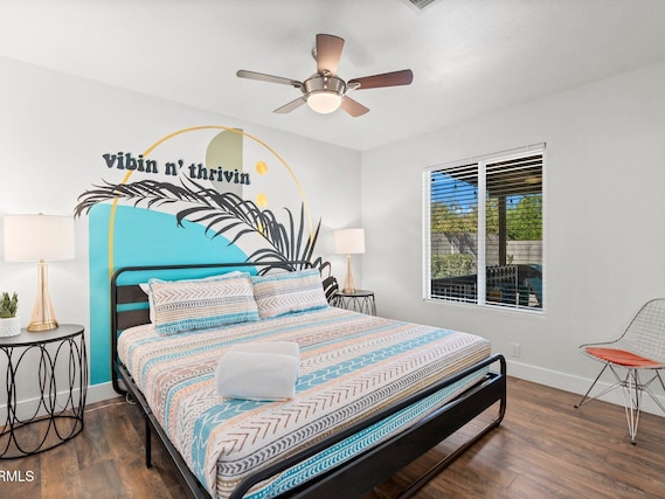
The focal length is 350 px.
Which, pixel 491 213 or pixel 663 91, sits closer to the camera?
pixel 663 91

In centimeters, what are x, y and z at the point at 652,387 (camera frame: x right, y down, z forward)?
(241, 104, 268)

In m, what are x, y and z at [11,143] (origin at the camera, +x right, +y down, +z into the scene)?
(-2.29, -0.76, 2.41)

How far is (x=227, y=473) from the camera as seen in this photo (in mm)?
1162

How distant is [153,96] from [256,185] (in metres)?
1.22

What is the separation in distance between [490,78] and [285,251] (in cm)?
256

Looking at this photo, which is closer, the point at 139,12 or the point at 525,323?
the point at 139,12

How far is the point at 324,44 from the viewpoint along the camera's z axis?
1896mm

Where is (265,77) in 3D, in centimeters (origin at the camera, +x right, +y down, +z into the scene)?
(-41, -105, 211)

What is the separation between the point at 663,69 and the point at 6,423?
5.31 metres

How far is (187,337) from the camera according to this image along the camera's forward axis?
2392 mm

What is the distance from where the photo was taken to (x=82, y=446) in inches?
84.1

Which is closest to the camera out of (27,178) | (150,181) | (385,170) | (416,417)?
(416,417)

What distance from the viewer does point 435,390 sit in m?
1.82

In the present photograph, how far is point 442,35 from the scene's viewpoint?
7.32ft

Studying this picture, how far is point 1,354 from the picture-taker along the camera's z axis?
2.36 meters

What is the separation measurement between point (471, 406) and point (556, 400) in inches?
50.7

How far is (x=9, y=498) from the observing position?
66.6 inches

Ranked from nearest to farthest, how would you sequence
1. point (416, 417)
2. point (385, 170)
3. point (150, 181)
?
point (416, 417)
point (150, 181)
point (385, 170)

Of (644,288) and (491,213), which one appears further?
(491,213)

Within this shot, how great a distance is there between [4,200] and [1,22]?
112cm

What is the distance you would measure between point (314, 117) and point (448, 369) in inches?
107

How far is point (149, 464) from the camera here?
1.94 meters
